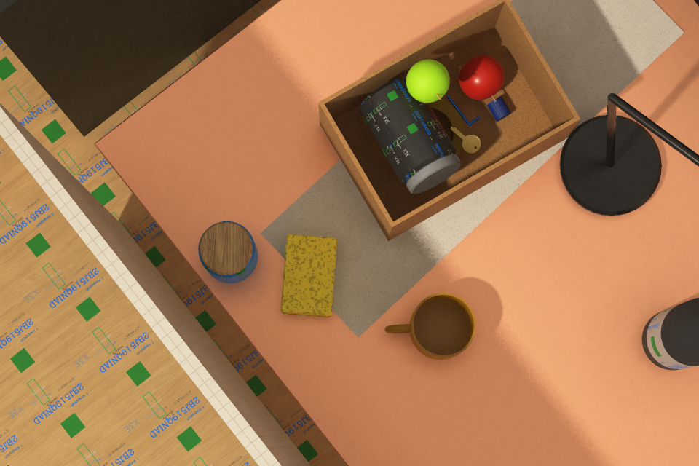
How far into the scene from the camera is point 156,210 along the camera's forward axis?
2650 millimetres

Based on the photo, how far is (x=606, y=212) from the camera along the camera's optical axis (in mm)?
2635

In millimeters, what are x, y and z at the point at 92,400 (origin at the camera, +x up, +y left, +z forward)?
(-313, 479, 3391)

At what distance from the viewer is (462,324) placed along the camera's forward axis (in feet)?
8.630

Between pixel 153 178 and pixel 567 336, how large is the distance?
0.645 m

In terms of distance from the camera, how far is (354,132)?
2660 mm

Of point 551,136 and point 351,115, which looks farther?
point 351,115

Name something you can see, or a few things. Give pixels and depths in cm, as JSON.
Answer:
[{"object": "mug", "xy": [440, 326], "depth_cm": 263.0}, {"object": "key", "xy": [468, 141], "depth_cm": 260.5}]

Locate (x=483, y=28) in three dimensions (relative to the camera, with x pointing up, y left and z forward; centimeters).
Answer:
(29.5, -19.3, 262.7)

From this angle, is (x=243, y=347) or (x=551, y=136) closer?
(x=551, y=136)

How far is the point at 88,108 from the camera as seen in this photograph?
3282mm

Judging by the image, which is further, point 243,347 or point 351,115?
point 243,347

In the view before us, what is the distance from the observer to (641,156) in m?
2.643

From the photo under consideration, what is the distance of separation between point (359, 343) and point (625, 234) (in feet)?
1.375

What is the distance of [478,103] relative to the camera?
8.746 ft

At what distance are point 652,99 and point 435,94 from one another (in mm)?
369

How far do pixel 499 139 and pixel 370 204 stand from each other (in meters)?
0.226

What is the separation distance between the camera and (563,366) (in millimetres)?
2629
